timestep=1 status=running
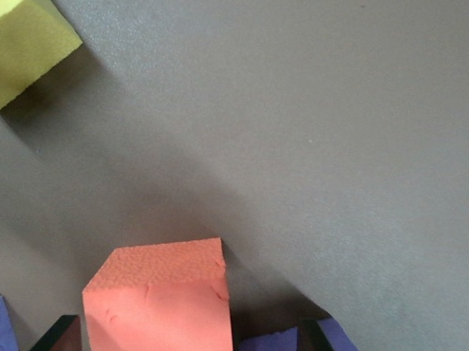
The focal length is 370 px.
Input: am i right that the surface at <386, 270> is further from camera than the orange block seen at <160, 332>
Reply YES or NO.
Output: YES
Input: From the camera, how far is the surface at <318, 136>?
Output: 0.203 metres
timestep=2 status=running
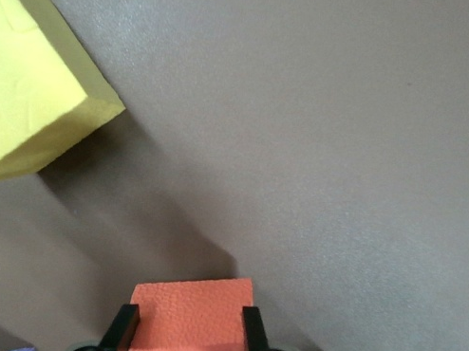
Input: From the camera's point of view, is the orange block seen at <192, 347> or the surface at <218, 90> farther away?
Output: The surface at <218, 90>
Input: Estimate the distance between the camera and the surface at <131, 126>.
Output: 0.188 metres
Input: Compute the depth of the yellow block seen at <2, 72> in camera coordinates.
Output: 0.125 metres
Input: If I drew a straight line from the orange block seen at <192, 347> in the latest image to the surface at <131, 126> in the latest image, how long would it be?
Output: 0.112 metres
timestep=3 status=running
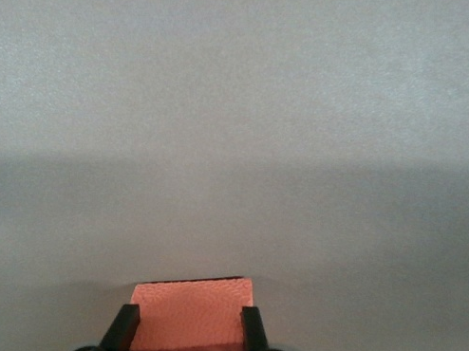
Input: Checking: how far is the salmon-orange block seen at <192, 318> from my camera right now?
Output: 0.148 metres
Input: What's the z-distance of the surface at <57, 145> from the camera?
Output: 0.175 metres
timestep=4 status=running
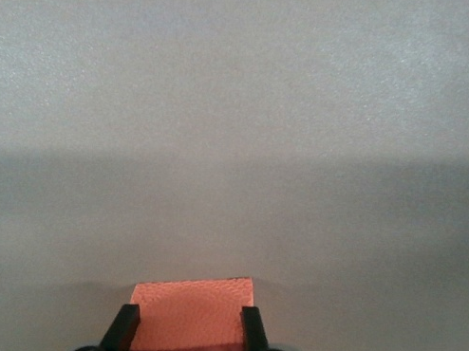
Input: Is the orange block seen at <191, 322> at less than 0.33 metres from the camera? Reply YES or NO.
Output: YES
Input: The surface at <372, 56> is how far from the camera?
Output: 0.174 metres
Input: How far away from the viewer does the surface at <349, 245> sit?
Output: 0.186 metres
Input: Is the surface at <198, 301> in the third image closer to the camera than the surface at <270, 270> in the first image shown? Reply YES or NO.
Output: YES
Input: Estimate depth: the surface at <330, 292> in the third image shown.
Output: 0.196 metres
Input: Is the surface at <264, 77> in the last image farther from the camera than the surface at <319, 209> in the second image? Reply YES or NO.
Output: NO
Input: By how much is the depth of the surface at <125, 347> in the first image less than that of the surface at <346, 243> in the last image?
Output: 0.041 metres
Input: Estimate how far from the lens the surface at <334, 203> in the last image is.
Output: 0.183 metres
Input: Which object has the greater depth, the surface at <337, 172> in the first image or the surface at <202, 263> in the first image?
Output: The surface at <337, 172> in the first image
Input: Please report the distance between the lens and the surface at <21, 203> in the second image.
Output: 0.189 metres
